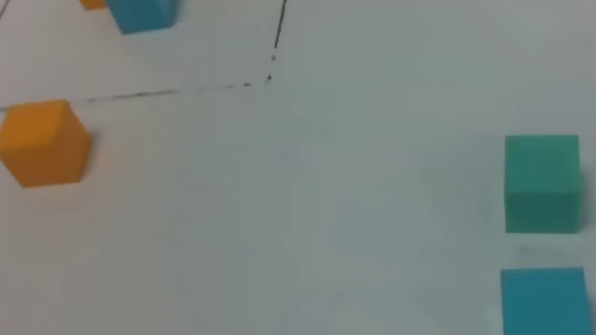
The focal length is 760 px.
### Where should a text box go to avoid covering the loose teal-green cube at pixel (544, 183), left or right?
left

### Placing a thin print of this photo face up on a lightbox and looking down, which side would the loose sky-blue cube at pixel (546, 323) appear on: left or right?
right

